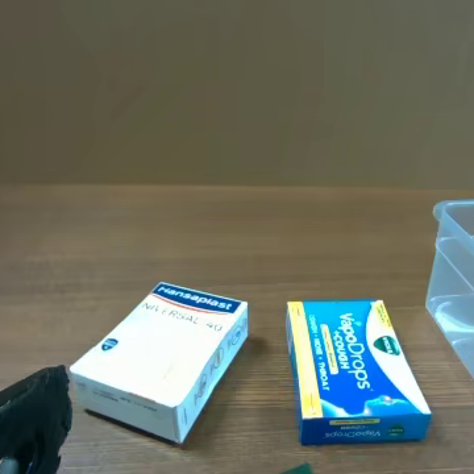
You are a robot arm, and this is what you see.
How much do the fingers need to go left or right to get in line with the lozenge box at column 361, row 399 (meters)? Approximately 0.053 meters right.
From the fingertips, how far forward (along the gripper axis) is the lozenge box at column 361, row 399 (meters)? Close to 0.126 meters.
